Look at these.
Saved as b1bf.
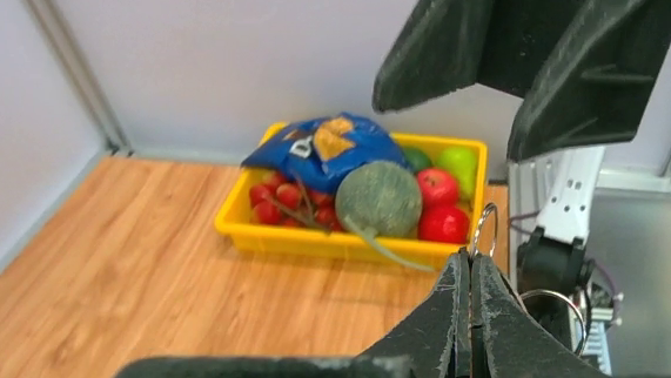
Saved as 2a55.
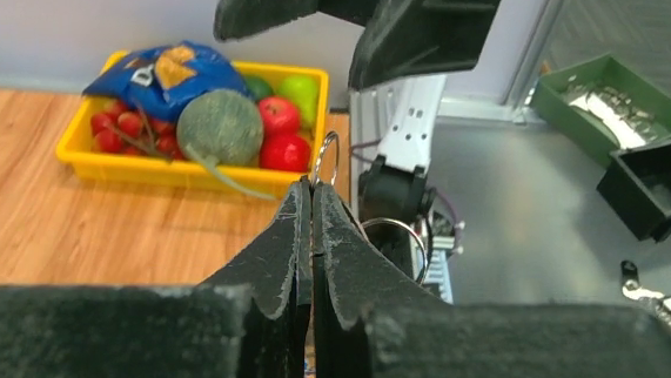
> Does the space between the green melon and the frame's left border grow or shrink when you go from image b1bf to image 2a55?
shrink
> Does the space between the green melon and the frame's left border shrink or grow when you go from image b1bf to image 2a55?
shrink
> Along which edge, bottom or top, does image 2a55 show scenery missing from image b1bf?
bottom
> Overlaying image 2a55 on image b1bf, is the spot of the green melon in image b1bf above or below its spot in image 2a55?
below
